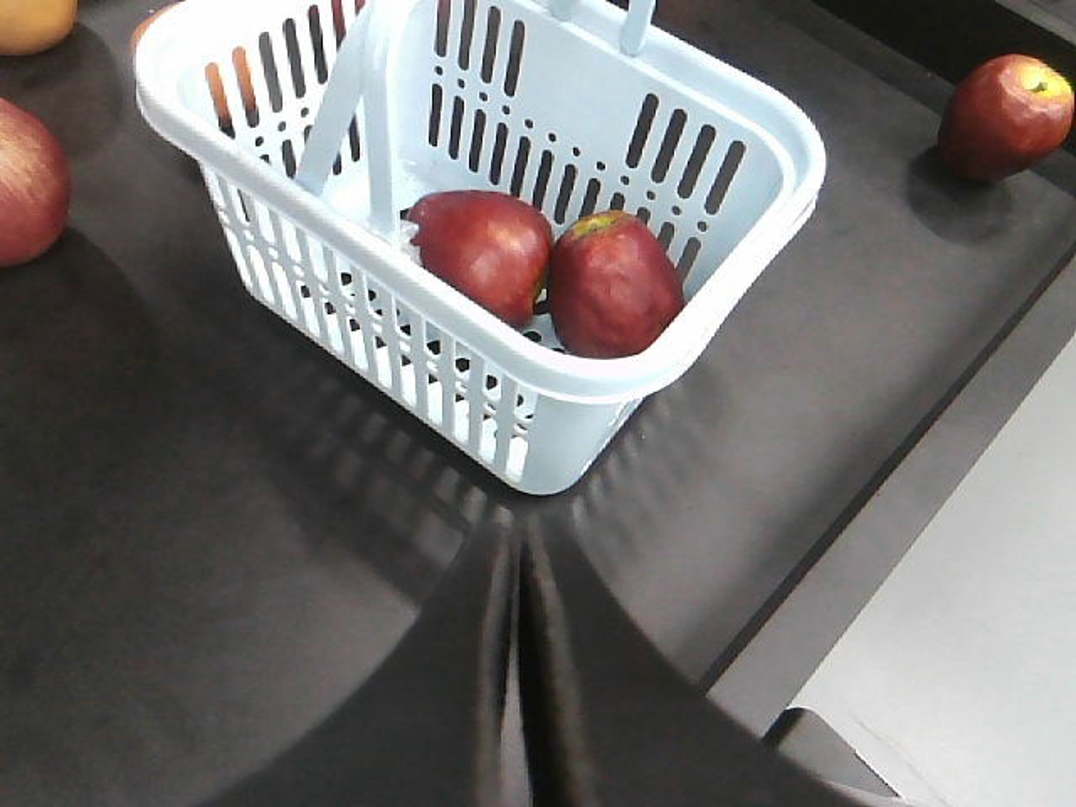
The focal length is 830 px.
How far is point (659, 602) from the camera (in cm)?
40.3
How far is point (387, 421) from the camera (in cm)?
44.1
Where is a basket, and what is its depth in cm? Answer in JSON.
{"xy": [323, 113], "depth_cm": 29.6}
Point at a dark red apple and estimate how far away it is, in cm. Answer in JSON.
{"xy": [483, 242], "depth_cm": 43.0}
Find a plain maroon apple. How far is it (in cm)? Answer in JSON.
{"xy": [1006, 116], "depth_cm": 54.4}
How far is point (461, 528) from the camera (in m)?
0.414
